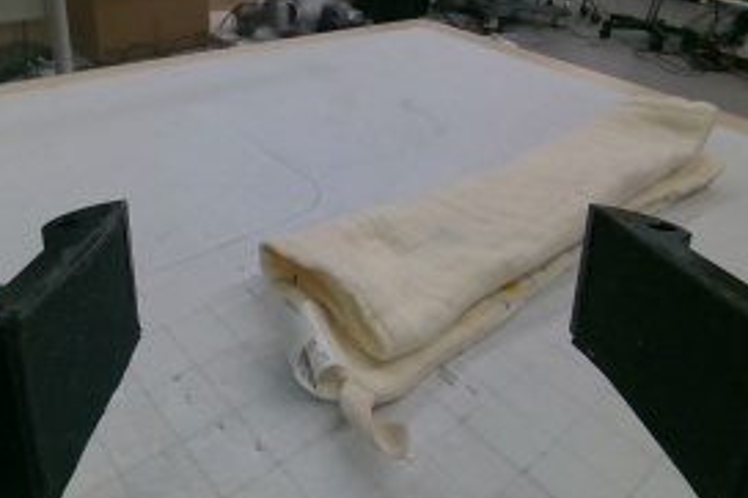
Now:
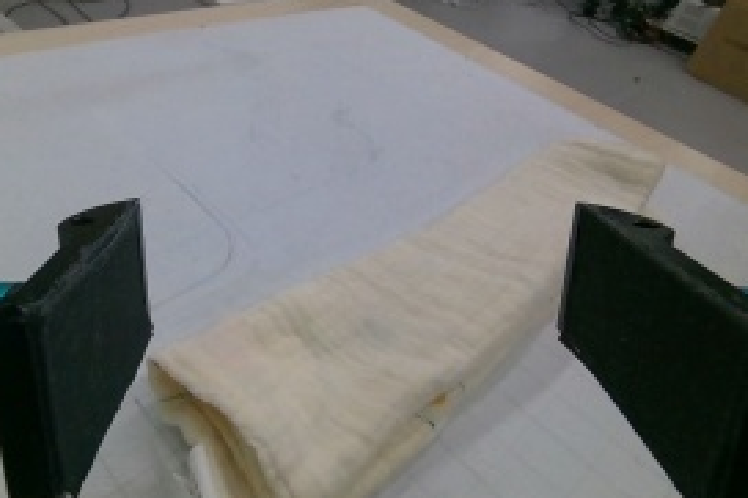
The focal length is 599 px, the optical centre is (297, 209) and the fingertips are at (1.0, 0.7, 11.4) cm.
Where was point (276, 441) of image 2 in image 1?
[370, 291]
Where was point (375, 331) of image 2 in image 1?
[448, 235]
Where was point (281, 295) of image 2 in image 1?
[366, 211]
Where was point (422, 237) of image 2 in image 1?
[488, 175]
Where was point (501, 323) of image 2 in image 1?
[564, 223]
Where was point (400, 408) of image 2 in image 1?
[475, 281]
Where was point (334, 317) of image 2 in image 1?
[412, 226]
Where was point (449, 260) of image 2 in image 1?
[513, 186]
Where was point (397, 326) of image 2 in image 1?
[468, 230]
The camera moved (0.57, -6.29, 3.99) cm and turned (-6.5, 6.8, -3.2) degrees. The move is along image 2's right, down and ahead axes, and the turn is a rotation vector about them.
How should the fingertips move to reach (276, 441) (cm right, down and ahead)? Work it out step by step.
Match in image 1: (370, 291)
Lens distortion: small
With the camera's turn undone = (370, 291) rotated by (6.5, -6.8, 3.2) degrees = (295, 224)
Shift in y = 224 - 441 = -217 px
Pixels from centre = 224 - 209 = 15 px
Depth = (focal length × move down - pixels from centre × move ahead) / shift = (599 × (-6.29) - 15 × 3.99) / (-217) = (-3767.71 - 59.85) / (-217) = -3827.56 / (-217) = 17.6 cm
Right of the camera = (x - centre x) × depth / focal length = (276 - 297) × 17.6 / 599 = -0.6 cm
Down from the camera = (y - centre y) × depth / focal length = (441 - 209) × 17.6 / 599 = 6.8 cm
Offset = (right, down, depth) - fingertips = (-0.6, 6.8, 17.6) - (1.0, 0.7, 11.4) = (-1.6, 6.1, 6.2) cm
Between the fingers? no
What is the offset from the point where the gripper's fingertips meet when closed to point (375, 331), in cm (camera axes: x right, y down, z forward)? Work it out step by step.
Match in image 1: (448, 235)
Lens distortion: small
With the camera's turn undone = (448, 235) rotated by (6.5, -6.8, 3.2) degrees = (375, 173)
Shift in y = 173 - 331 = -158 px
Pixels from centre = 173 - 209 = -36 px
Depth = (focal length × move down - pixels from centre × move ahead) / shift = (599 × (-6.29) - (-36) × 3.99) / (-158) = (-3767.71 - (-143.64)) / (-158) = -3624.07 / (-158) = 22.9 cm
Right of the camera = (x - centre x) × depth / focal length = (375 - 297) × 22.9 / 599 = 3.0 cm
Down from the camera = (y - centre y) × depth / focal length = (331 - 209) × 22.9 / 599 = 4.7 cm
Offset = (right, down, depth) - fingertips = (3.0, 4.7, 22.9) - (1.0, 0.7, 11.4) = (2.0, 4.0, 11.5) cm
Between the fingers? no
